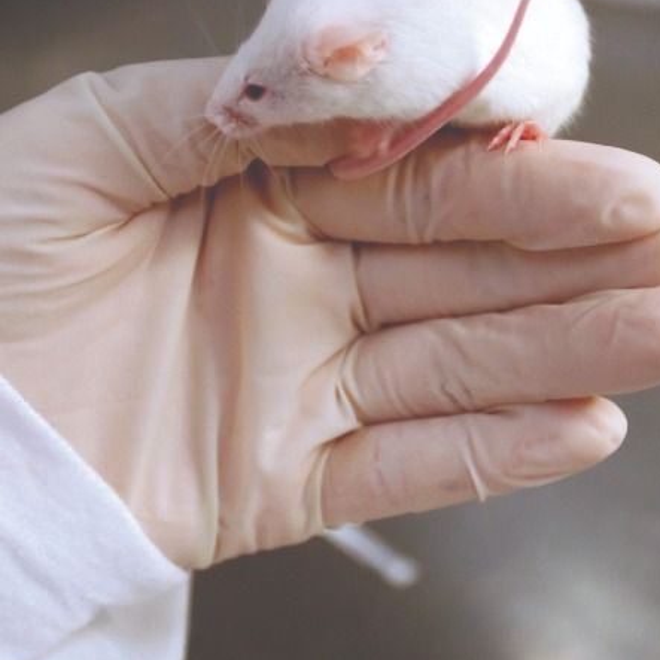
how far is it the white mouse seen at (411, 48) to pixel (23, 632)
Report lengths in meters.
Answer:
about 0.138 meters
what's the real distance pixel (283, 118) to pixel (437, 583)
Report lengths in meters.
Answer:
about 0.144 meters
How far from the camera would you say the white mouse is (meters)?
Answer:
about 0.375 meters
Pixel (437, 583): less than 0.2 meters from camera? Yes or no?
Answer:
no
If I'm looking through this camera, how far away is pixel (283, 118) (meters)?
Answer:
about 0.382 meters
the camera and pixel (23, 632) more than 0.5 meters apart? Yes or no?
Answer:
no
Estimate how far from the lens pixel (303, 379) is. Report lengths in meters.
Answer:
about 0.409 meters
